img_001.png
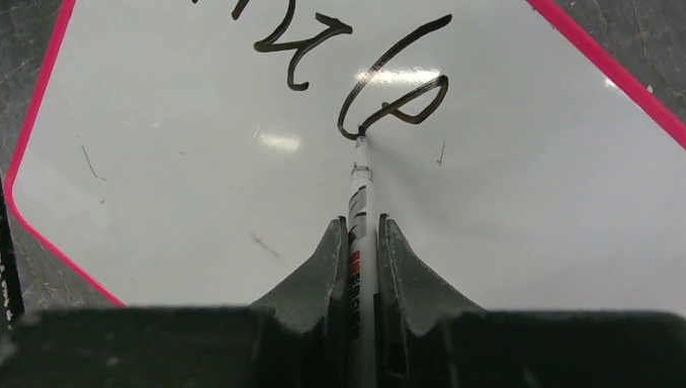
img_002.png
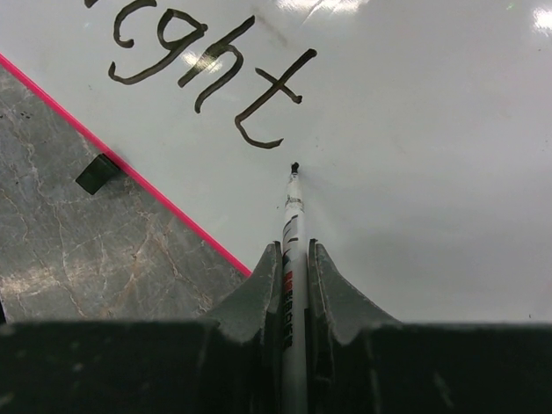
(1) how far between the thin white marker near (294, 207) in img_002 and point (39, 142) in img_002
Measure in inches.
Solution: 6.8 inches
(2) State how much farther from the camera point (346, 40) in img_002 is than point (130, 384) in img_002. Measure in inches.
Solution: 4.8 inches
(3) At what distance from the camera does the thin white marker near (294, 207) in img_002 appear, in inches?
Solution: 6.5 inches
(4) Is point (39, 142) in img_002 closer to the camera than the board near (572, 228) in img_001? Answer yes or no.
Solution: no
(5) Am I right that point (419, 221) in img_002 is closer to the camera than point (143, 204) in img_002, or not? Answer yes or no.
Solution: yes
